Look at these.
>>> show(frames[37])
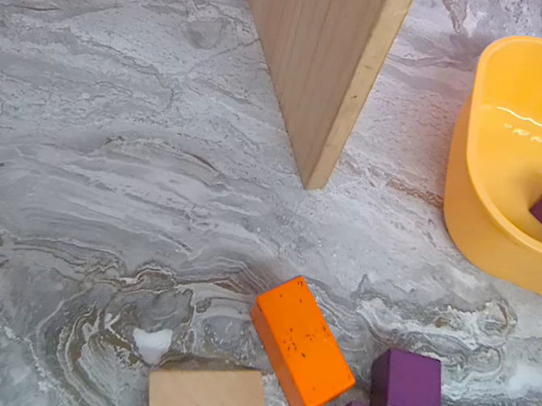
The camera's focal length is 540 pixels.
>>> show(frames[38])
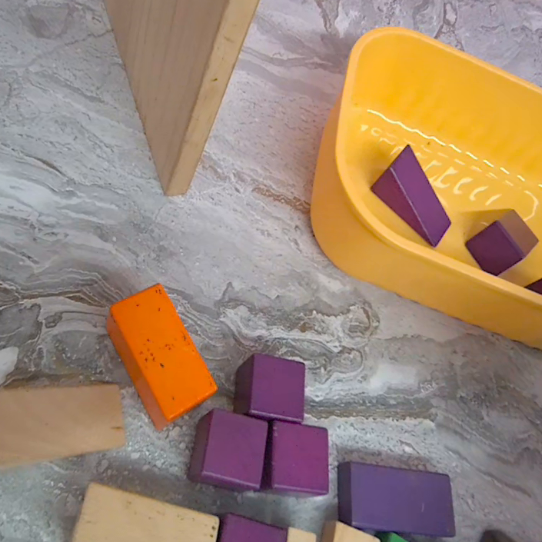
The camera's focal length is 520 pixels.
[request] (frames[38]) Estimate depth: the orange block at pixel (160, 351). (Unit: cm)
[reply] 25.3 cm
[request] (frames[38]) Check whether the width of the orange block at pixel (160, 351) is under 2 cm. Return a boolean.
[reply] False
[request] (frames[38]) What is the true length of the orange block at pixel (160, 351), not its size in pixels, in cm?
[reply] 6.0 cm
